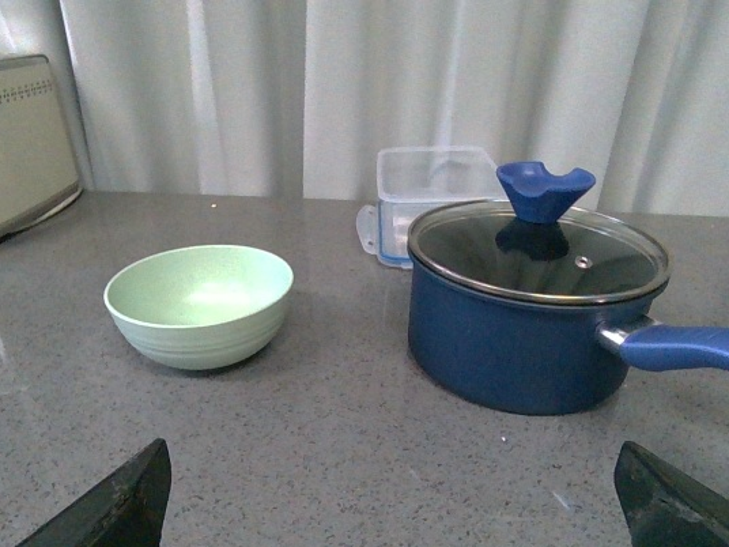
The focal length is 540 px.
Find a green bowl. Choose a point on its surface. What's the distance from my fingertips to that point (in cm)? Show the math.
Where the fingertips would meet: pixel (380, 454), depth: about 10.0 cm
Green bowl: pixel (199, 306), depth: about 44.2 cm
Forward = object depth - fingertip depth = 44.2 - 10.0 = 34.2 cm
Right of the fingertips: about -12.1 cm
Down from the fingertips: about -4.4 cm
Total distance = sqrt(forward^2 + right^2 + down^2) = sqrt(34.2^2 + (-12.1)^2 + (-4.4)^2) = 36.5 cm
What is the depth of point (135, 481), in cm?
8.5
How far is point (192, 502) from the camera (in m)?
0.29
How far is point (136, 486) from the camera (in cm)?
8.4
